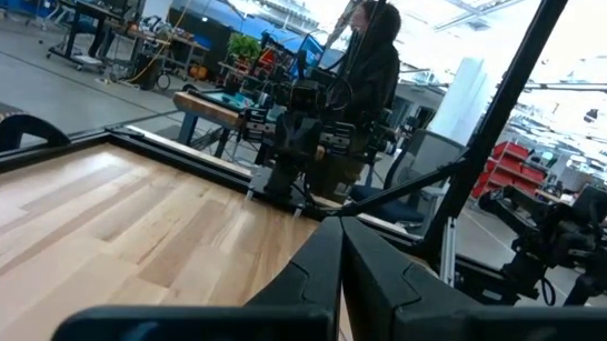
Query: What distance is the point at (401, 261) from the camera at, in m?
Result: about 0.074 m
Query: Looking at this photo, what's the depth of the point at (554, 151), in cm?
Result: about 497.2 cm
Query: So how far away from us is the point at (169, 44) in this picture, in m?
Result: about 5.416 m
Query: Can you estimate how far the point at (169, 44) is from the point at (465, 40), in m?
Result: about 4.263 m
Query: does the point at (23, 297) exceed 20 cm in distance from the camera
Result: yes
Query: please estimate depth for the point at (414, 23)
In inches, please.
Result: about 199.6 in
